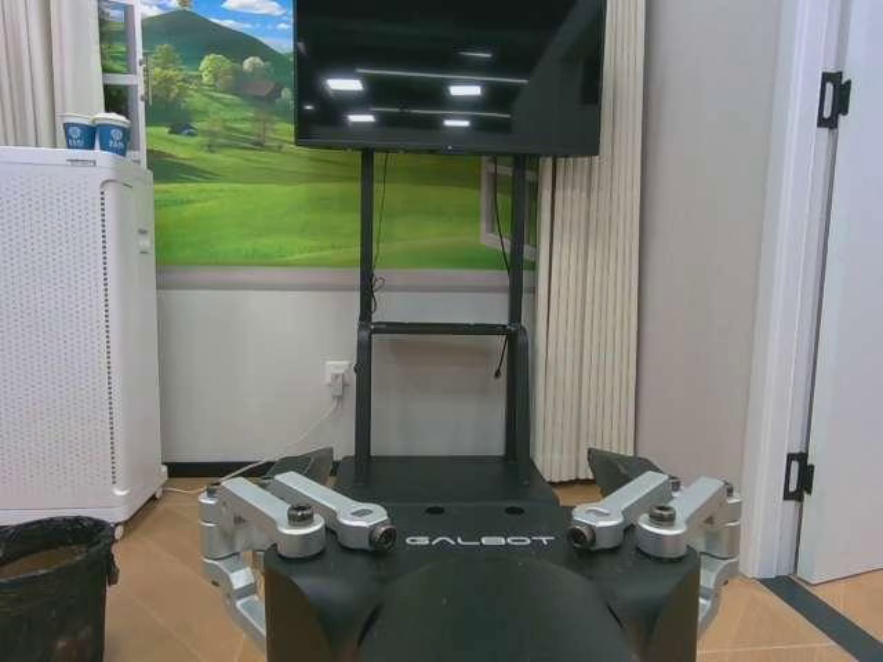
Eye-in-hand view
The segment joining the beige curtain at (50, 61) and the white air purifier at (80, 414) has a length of 111.7 centimetres.
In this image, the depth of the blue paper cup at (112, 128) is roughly 147.4 centimetres.
